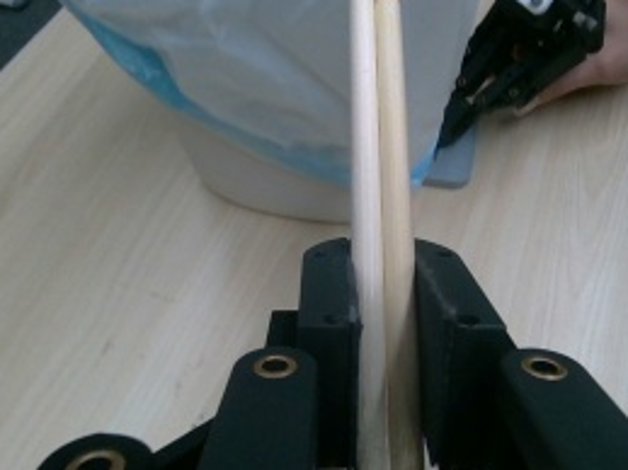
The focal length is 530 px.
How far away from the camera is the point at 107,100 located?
0.473m

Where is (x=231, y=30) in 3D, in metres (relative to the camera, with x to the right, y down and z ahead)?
(-0.032, -0.079, 0.205)

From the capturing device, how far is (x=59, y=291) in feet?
1.223

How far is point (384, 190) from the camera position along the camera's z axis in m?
0.099

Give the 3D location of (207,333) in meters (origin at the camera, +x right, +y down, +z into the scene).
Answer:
(-0.069, 0.064, 0.343)

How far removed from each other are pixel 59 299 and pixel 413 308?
0.342 m

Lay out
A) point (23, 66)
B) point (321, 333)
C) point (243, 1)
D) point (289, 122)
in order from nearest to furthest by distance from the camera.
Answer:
point (321, 333) < point (243, 1) < point (289, 122) < point (23, 66)

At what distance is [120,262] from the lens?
0.380m

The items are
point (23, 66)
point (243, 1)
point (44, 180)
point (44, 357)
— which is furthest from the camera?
point (23, 66)

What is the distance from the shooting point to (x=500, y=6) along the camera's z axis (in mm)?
341

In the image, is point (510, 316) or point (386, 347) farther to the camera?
point (510, 316)

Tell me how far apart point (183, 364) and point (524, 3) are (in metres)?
0.295

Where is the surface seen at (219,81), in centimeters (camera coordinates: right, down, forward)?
(-4.1, -6.7, 23.0)

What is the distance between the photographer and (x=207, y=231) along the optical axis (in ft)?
1.268

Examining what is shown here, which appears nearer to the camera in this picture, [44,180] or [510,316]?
[510,316]

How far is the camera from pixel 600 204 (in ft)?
1.196

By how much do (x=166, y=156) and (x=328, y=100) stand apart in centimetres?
22.5

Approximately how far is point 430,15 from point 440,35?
16mm

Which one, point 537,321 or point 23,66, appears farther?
point 23,66

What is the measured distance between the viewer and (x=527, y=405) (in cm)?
6.2

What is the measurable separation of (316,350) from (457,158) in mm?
336

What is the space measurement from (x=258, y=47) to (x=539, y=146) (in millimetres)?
267

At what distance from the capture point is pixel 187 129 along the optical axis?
13.07 inches
